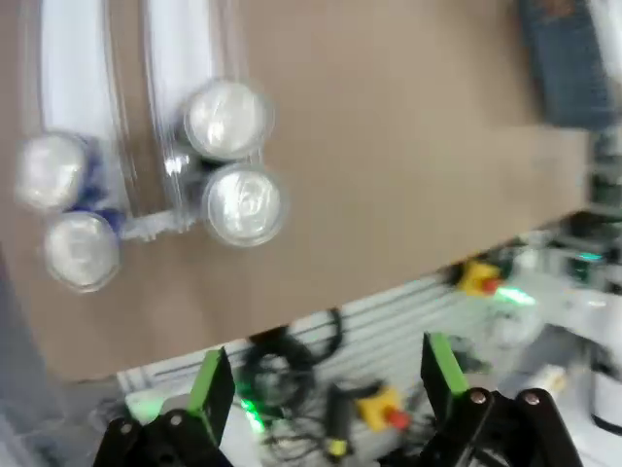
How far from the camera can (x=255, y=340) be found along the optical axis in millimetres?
542

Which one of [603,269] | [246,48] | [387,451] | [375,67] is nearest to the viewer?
[246,48]

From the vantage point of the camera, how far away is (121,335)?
335 millimetres

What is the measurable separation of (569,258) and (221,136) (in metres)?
2.975

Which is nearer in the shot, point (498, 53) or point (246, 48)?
point (246, 48)

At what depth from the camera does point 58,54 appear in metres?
0.236

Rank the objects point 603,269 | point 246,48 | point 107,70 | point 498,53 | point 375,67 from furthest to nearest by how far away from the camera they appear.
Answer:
point 603,269, point 498,53, point 375,67, point 246,48, point 107,70

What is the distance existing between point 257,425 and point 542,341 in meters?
3.227

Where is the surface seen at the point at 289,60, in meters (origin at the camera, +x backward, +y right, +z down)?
(-0.355, -0.032, -0.214)

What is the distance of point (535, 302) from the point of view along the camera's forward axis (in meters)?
0.751

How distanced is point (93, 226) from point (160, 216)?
0.477 feet

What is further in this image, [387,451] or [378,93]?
[387,451]

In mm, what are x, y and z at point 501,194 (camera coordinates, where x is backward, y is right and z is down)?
(-575, 336, -104)

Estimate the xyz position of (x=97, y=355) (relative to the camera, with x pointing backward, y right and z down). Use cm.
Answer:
(-32.6, -24.4, 11.6)

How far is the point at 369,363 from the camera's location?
2.276 feet

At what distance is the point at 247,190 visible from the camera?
0.218 m

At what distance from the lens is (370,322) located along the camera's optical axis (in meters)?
0.669

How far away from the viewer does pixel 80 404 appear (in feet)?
3.761

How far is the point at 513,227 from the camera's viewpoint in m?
0.611

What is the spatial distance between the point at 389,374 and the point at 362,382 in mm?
72

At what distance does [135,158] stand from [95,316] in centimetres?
17.1

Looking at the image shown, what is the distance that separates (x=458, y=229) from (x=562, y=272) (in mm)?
2639

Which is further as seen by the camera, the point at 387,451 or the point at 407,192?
the point at 387,451
